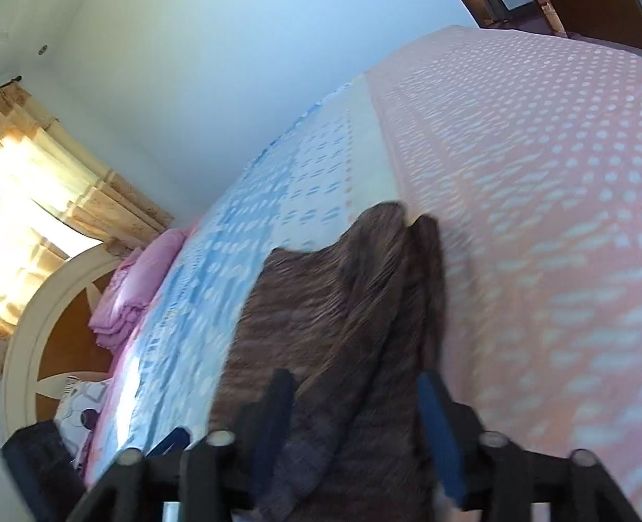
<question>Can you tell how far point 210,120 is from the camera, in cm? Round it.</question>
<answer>~217 cm</answer>
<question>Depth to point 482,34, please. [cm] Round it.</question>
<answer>~57 cm</answer>
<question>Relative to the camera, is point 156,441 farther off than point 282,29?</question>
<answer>No</answer>
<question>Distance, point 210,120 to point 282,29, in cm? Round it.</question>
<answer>~86 cm</answer>
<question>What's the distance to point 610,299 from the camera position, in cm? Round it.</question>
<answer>~12 cm</answer>
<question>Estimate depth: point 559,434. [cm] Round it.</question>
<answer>~10 cm</answer>
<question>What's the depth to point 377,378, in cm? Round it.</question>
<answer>~19 cm</answer>
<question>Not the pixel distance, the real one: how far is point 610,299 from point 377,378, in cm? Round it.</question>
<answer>~15 cm</answer>
